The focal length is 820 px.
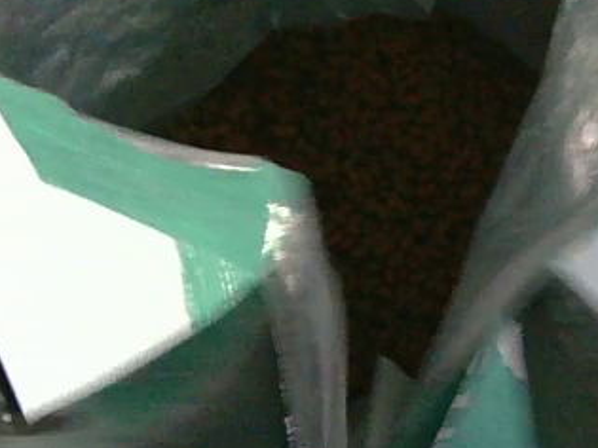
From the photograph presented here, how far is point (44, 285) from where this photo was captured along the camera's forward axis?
0.500 metres

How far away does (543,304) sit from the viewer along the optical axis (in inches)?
4.28

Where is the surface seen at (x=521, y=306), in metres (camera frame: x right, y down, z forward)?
(0.031, 0.011, 0.112)

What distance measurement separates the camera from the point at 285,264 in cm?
10.9

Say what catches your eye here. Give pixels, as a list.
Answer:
- pet food (399,131)

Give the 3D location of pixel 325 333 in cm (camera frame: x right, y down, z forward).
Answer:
(0.4, 1.5, 11.3)

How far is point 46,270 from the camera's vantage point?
0.502m

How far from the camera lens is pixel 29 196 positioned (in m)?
0.508

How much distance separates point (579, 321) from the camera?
0.336 feet

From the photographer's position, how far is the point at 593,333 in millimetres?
99

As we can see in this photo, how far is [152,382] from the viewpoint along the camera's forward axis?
0.091 meters
